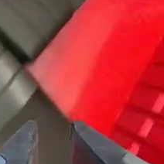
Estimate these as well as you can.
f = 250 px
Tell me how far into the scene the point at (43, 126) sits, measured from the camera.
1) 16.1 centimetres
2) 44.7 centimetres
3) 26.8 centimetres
3) 26.8 centimetres
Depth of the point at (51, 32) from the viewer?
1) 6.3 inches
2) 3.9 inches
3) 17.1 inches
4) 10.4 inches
4) 10.4 inches
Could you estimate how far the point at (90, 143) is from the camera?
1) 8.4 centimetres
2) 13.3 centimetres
1) 8.4 centimetres
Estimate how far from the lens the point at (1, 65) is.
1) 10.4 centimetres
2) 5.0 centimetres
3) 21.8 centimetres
3) 21.8 centimetres
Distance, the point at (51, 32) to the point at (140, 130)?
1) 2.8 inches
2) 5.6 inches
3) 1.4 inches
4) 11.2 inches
2) 5.6 inches
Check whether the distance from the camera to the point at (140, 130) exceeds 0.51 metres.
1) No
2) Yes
1) No
